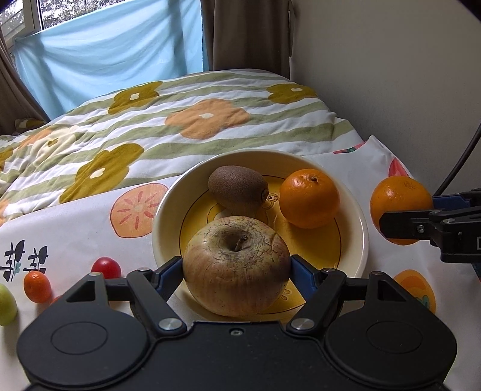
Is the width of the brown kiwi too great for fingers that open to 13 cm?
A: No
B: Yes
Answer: A: No
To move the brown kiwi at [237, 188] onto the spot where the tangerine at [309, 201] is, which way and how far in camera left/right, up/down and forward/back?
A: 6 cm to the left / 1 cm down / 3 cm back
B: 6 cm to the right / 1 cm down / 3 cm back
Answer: B: 6 cm to the right / 1 cm down / 3 cm back
